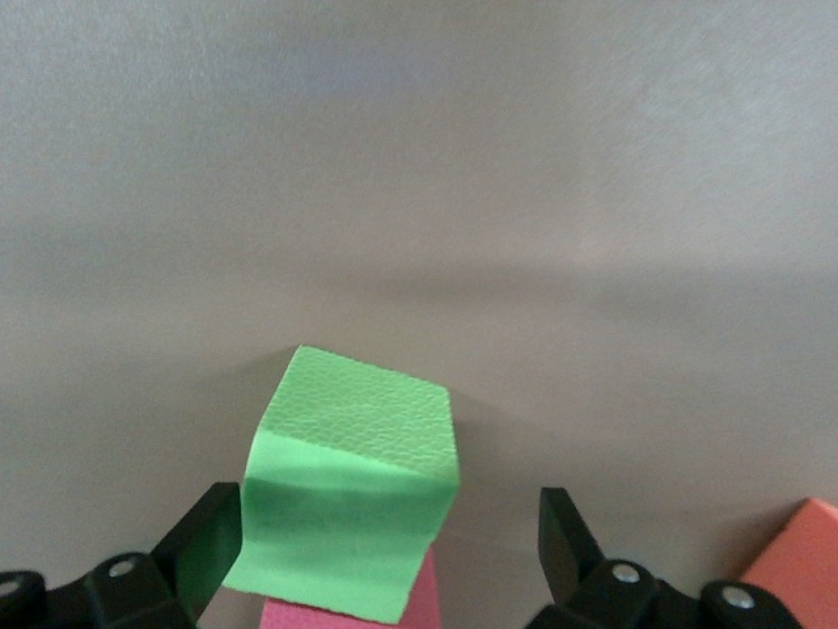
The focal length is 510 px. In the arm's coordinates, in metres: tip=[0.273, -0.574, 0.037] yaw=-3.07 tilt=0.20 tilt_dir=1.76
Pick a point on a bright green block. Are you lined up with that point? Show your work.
Bright green block: pixel (354, 472)
Spot straight below the gripper: (391, 512)
Gap right in the image ≈ -0.008 m
Gap up in the image ≈ 0.027 m
Image right, in the arm's axes = (cos(yaw), sin(yaw)) = (cos(-3.07), sin(-3.07)) = (-0.997, -0.072)
Image up, in the arm's axes = (-sin(yaw), cos(yaw)) = (0.072, -0.997)
Move = gap right × image right + gap up × image up = -0.008 × (-0.997, -0.072) + 0.027 × (0.072, -0.997) = (0.010, -0.026) m
New position = tip + move = (0.273, -0.574) + (0.010, -0.026) = (0.283, -0.600) m
Distance to move = √(0.010² + (-0.026)²) = 0.028 m
Lined up (within 0.02 m)? 0.028 ≥ 0.02, so no
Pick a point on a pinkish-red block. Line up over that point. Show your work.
Pinkish-red block: pixel (795, 569)
Spot straight below the gripper: (391, 512)
Gap right in the image ≈ 0.171 m
Gap up in the image ≈ -0.062 m
Image right, in the arm's axes = (cos(yaw), sin(yaw)) = (cos(-3.07), sin(-3.07)) = (-0.997, -0.072)
Image up, in the arm's axes = (-sin(yaw), cos(yaw)) = (0.072, -0.997)
Move = gap right × image right + gap up × image up = 0.171 × (-0.997, -0.072) + (-0.062) × (0.072, -0.997) = (-0.175, 0.050) m
New position = tip + move = (0.273, -0.574) + (-0.175, 0.050) = (0.098, -0.524) m
Distance to move = √((-0.175)² + 0.050²) = 0.182 m
Lined up to begin with (within 0.02 m)? 0.182 ≥ 0.02, so no
